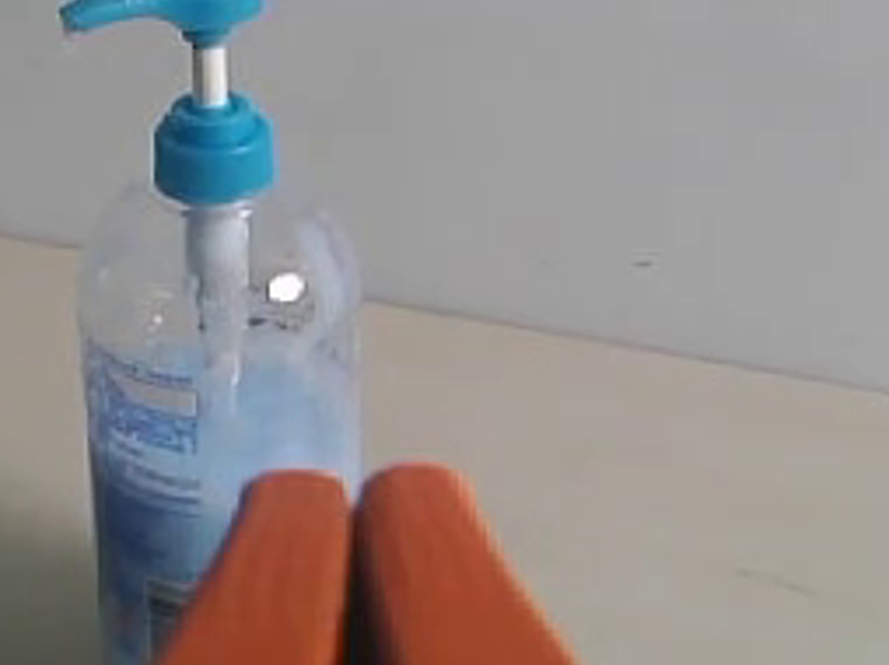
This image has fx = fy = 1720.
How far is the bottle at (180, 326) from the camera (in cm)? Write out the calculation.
True size: about 8.4 cm
Endpoints: (83, 334), (359, 314)
Size in pixels = sqrt((359 - 83)^2 + (334 - 314)^2) = 277 px
Distance from the camera = focal length * true size / size in pixels = 1720 * 8.4 / 277 = 52.2 cm
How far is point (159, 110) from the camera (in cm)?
82.6
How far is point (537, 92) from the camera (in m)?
0.752
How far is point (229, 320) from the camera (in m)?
0.508
